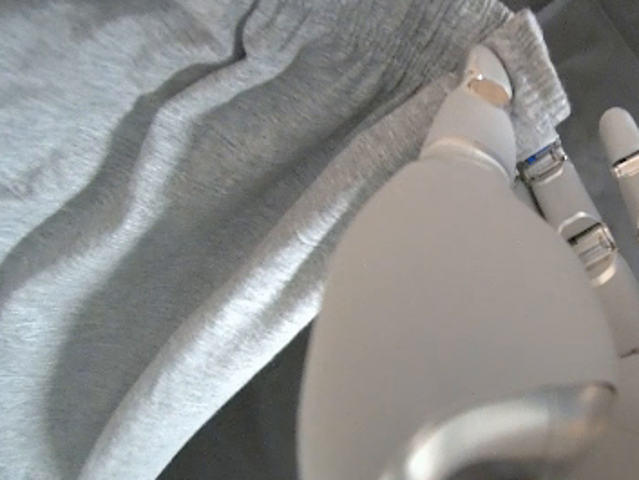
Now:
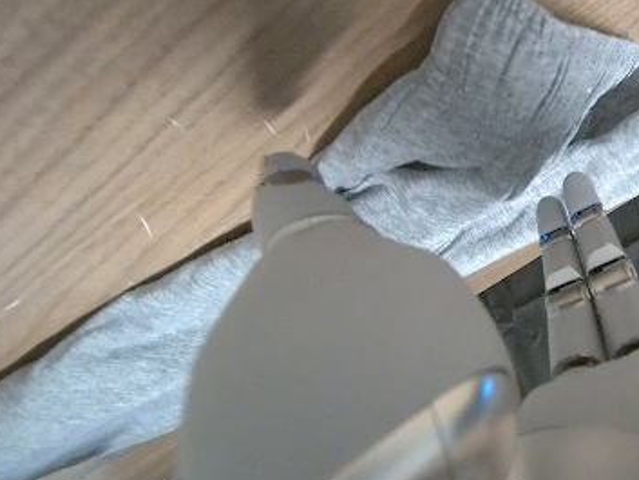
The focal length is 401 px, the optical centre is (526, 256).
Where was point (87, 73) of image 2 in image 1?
out of view
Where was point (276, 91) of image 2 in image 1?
out of view
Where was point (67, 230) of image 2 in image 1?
out of view
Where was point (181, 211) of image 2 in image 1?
out of view
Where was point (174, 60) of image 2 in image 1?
out of view
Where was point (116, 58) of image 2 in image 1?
out of view
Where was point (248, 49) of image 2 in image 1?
out of view
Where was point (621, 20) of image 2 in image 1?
out of view
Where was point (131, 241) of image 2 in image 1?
out of view
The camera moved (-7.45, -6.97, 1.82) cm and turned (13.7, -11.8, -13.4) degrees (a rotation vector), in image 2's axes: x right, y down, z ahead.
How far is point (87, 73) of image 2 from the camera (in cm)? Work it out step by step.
Same point in image 1: out of view, so can't triangulate
Estimated depth ≈ 10.8 cm
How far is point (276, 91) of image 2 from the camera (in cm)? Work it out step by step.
Same point in image 1: out of view, so can't triangulate
Estimated depth ≈ 14.0 cm
